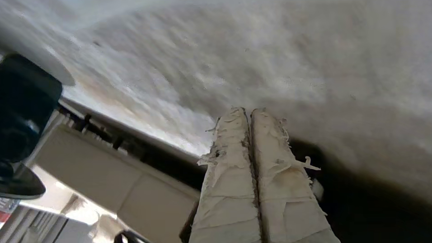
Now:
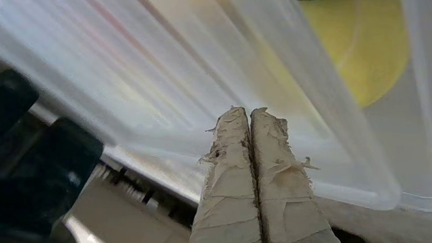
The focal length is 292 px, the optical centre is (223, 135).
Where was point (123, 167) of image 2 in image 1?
[87, 114]
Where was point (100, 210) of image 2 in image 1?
[66, 157]
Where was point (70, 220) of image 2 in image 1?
[35, 167]
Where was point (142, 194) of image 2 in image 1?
[110, 143]
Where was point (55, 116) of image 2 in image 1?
[2, 52]
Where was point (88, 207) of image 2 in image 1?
[53, 155]
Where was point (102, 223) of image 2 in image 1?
[70, 169]
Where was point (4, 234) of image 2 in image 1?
out of view
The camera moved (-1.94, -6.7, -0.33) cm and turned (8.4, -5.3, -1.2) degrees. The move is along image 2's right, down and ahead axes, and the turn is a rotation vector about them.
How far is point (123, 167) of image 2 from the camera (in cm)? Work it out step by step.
Same point in image 1: (87, 114)
Lens distortion: small
Without the rotation = (87, 114) rotated by (-8.4, 5.3, 1.2) degrees = (119, 154)
Parallax in y = 154 − 167 = -13 px
Pixels from centre = 154 − 135 = 19 px
Depth = (focal length × move down − pixels from centre × move ahead) ÷ parallax = (292 × (-6.7) − 19 × (-0.33)) ÷ (-13) = (-1956.4 − (-6.27)) ÷ (-13) = -1950.13 ÷ (-13) = 150.0 cm
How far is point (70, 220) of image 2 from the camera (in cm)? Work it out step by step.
Same point in image 1: (35, 167)
Lens distortion: small
Without the rotation = (35, 167) rotated by (-8.4, 5.3, 1.2) degrees = (66, 205)
Parallax in y = 205 − 220 = -15 px
Pixels from centre = 205 − 135 = 70 px
Depth = (focal length × move down − pixels from centre × move ahead) ÷ parallax = (292 × (-6.7) − 70 × (-0.33)) ÷ (-15) = (-1956.4 − (-23.1)) ÷ (-15) = -1933.3 ÷ (-15) = 128.9 cm
